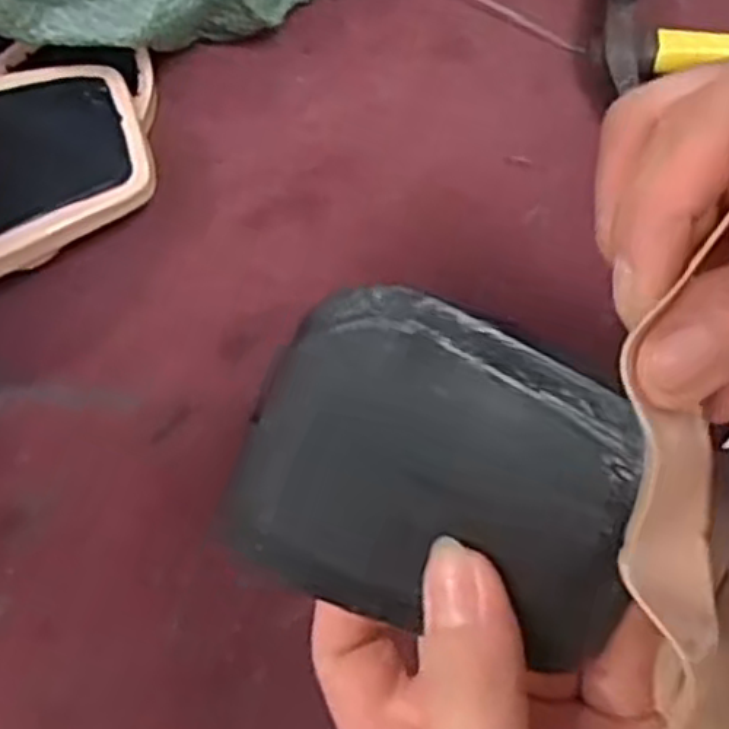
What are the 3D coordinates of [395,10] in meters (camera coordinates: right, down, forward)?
(0.015, -0.172, 0.451)

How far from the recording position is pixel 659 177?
0.633ft

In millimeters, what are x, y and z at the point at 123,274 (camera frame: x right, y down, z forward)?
(-102, -39, 412)

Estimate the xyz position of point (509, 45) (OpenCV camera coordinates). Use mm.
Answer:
(70, -153, 442)

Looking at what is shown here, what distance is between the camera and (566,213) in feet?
1.367

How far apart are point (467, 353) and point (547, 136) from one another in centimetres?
23.9

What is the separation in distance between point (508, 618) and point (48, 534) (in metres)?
0.225

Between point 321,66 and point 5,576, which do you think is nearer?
point 5,576

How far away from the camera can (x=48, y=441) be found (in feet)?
1.291

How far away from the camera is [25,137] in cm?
39.0

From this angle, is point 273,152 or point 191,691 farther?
point 273,152

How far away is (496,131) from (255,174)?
0.366ft

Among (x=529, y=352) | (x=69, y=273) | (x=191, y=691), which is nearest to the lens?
(x=529, y=352)

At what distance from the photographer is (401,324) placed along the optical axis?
0.764 ft

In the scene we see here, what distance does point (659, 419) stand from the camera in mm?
198

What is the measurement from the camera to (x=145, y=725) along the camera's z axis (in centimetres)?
36.1

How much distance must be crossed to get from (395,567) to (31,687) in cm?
19.5

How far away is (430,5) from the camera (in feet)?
1.471

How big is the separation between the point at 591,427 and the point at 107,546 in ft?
0.766

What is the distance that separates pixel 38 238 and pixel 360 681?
0.226 metres

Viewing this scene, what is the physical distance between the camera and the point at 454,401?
0.227 m

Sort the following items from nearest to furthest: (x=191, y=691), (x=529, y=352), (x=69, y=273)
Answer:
(x=529, y=352)
(x=191, y=691)
(x=69, y=273)

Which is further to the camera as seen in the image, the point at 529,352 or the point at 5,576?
the point at 5,576
